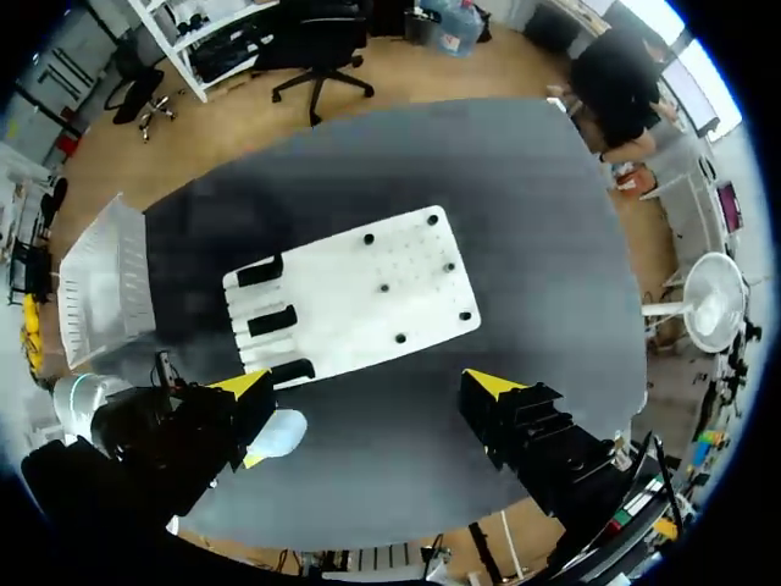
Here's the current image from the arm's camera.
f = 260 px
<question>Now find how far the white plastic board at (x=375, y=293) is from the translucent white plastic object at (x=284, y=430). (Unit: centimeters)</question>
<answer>18.7 centimetres</answer>
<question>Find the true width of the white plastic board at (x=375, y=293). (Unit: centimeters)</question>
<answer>15.6 centimetres</answer>
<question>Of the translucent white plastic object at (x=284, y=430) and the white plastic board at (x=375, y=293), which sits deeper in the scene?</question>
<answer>the white plastic board</answer>
